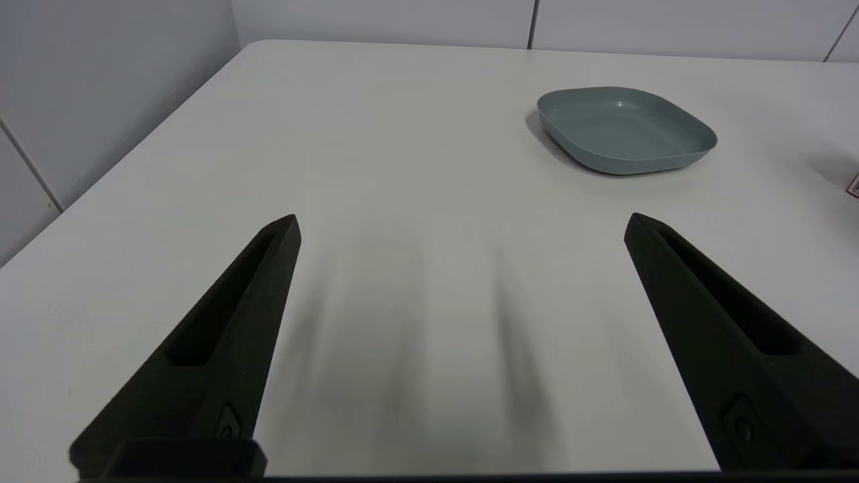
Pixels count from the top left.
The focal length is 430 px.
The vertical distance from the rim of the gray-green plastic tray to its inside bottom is 1.9 centimetres.
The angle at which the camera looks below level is 41°.
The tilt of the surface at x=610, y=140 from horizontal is 2°.
